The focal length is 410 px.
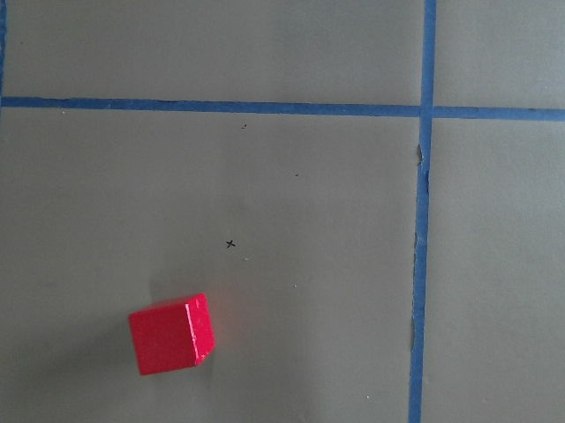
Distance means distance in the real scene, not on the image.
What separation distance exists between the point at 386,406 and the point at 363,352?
0.162 feet

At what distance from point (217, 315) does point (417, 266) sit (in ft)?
0.588

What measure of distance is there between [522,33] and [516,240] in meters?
0.178

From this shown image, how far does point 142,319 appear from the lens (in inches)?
12.44

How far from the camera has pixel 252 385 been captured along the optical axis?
0.357 meters

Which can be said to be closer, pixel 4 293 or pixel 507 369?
pixel 507 369

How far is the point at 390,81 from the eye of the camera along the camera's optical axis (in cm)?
35.7

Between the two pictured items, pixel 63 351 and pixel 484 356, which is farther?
pixel 63 351

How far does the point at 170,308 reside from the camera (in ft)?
1.032

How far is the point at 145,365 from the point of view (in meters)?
0.315

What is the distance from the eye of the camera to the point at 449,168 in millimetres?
351

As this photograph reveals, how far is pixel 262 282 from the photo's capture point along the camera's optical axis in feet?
1.181

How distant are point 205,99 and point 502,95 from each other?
260 millimetres

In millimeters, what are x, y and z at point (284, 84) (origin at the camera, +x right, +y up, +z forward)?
(1, 113, 365)

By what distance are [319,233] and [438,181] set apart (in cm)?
11.2

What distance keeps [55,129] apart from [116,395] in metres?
0.251

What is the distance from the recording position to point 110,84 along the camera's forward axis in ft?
1.243

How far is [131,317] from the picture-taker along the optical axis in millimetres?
317

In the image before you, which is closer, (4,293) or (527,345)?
(527,345)

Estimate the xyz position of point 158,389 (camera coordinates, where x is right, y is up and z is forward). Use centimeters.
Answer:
(-11.2, -16.0, 36.4)

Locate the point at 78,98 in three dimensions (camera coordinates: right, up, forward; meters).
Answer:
(-0.192, 0.105, 0.381)
